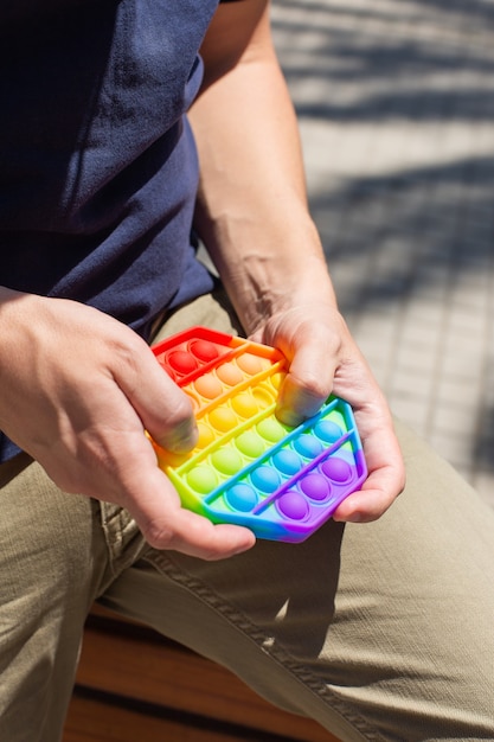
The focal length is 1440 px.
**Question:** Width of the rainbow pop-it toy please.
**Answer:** 11.8 cm

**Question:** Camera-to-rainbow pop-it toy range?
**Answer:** 70.9 cm

